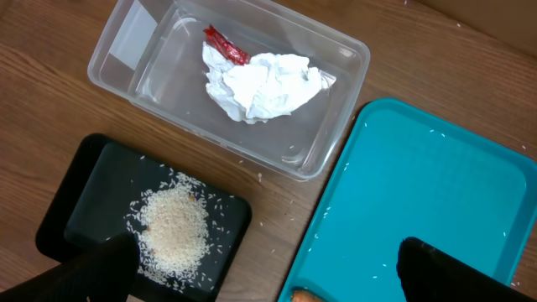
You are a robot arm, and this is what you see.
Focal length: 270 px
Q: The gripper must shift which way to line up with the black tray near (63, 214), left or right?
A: left
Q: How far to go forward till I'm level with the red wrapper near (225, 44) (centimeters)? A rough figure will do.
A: 35 centimeters
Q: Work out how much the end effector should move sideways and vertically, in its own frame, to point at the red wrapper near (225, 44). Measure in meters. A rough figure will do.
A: left 0.06 meters and up 0.04 meters
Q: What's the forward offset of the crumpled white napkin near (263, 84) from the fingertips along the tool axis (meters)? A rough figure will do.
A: 0.32 meters
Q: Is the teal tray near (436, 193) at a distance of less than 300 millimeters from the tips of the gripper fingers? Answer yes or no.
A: no
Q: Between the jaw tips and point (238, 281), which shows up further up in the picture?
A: the jaw tips
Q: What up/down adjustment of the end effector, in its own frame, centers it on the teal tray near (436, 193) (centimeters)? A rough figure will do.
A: down 17 centimeters
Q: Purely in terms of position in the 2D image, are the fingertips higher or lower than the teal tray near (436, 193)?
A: lower
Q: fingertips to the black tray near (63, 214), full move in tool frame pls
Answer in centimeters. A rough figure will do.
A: left 31 centimeters, down 19 centimeters and forward 25 centimeters
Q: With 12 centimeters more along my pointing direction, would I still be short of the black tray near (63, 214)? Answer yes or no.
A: yes
